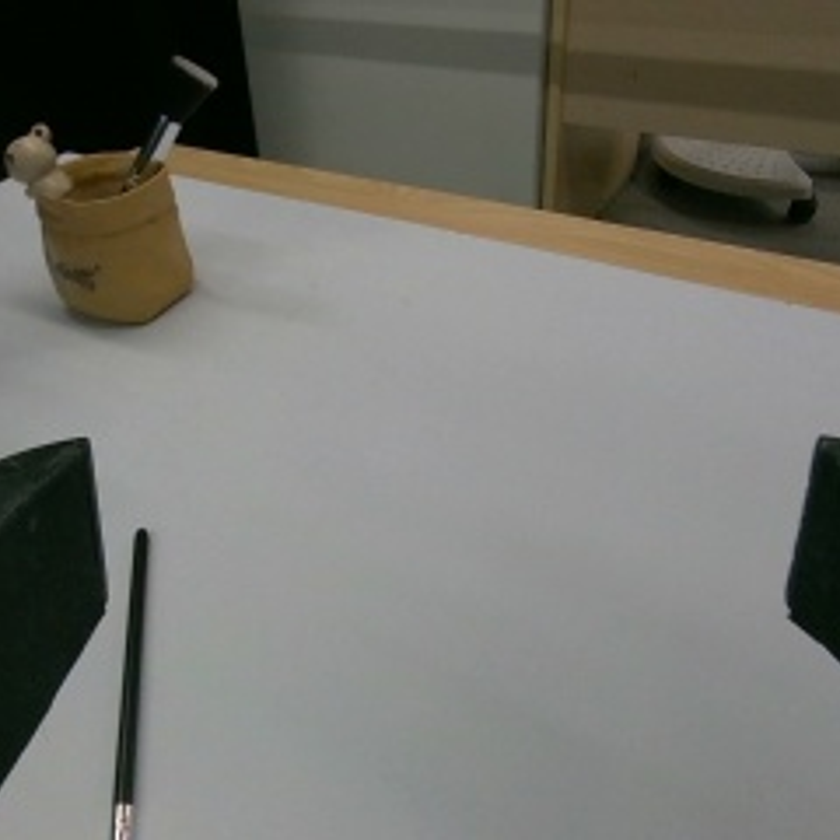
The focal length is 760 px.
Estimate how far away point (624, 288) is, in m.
0.43
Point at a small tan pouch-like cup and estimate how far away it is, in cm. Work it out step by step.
Pixel: (117, 253)
Edge pixels: (92, 154), (135, 324)
Apparent size = sqrt((135 - 92)^2 + (324 - 154)^2) = 175 px
Physical size ≈ 10.4 cm
Distance from the camera = focal length * physical size / apparent size = 760 * 10.4 / 175 = 45.2 cm
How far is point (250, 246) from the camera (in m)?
0.51
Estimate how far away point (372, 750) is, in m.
0.23
